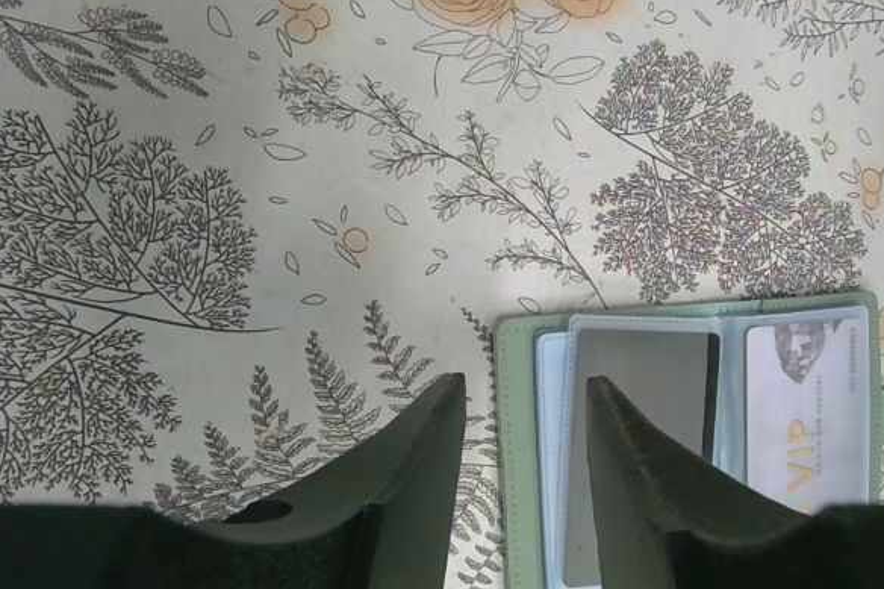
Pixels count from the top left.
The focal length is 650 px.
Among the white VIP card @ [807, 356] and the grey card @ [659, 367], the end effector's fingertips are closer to the grey card.
